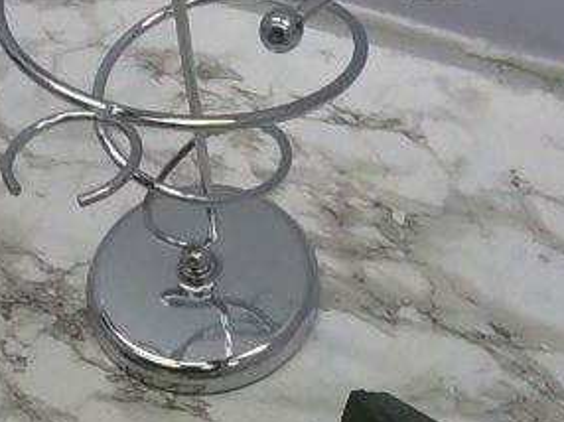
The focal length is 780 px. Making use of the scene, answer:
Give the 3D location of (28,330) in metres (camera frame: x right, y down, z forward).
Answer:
(-0.162, 0.076, 0.478)

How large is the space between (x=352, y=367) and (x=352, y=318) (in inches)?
1.31

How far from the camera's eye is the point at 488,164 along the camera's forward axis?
0.557m

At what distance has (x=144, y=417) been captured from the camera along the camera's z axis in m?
0.442

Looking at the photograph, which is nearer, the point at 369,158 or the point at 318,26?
the point at 369,158

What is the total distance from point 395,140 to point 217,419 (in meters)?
0.240

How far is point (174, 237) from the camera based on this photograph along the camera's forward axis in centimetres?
48.7

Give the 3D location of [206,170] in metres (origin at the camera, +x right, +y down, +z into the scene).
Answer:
(-0.039, -0.020, 0.400)

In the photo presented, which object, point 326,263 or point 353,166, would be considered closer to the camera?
point 326,263

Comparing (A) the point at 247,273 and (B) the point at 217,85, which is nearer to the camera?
(A) the point at 247,273

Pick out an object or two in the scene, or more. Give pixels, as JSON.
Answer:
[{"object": "rack", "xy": [196, 131]}]

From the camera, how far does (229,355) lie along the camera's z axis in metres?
0.447

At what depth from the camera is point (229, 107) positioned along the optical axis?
0.595 metres

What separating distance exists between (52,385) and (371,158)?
10.50 inches

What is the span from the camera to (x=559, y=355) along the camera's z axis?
1.537ft

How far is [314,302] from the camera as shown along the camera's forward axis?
0.474m

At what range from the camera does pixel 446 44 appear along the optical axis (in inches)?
24.85

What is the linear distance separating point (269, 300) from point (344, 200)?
0.105m
